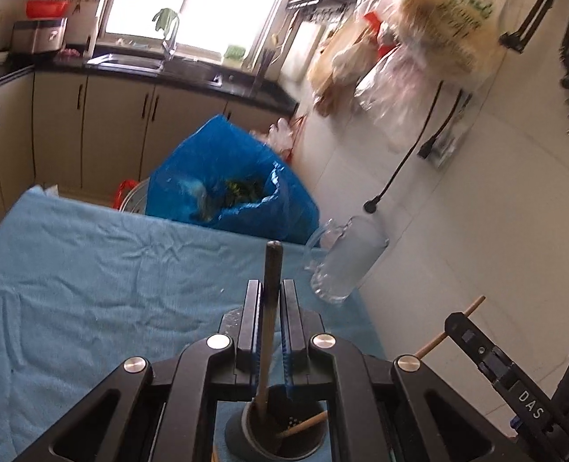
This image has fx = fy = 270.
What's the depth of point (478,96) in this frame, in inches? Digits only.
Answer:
16.0
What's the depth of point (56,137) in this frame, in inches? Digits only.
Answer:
40.0
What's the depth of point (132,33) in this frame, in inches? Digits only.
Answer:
49.5
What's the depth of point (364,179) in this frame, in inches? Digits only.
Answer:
29.7
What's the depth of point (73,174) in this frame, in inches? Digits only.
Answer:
46.9
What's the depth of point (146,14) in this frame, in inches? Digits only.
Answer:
47.2
